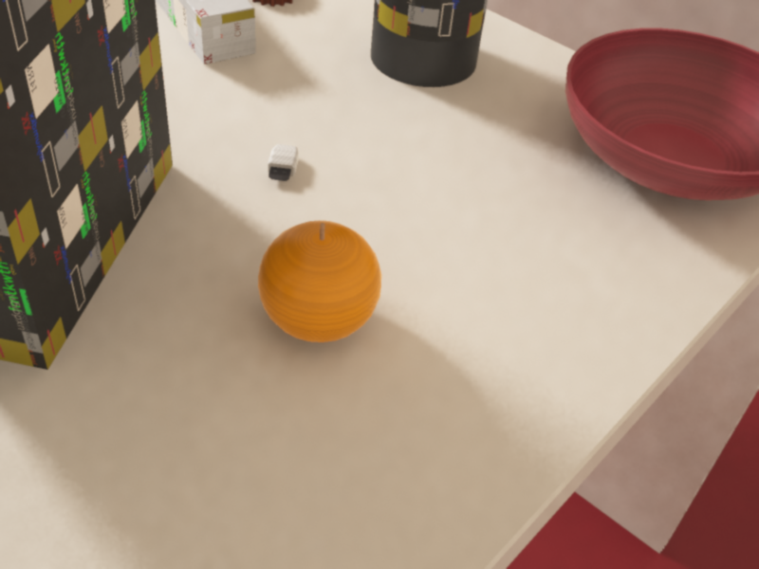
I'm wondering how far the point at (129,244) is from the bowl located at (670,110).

Taking depth into account, the bowl located at (670,110) and the point at (129,244) are 42.2 cm apart.

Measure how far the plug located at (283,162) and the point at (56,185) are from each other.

Taking depth into account, the plug located at (283,162) and the point at (56,185) are 18.9 cm apart.

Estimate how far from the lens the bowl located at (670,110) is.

In camera coordinates, the bowl located at (670,110) has a depth of 70.0 cm.

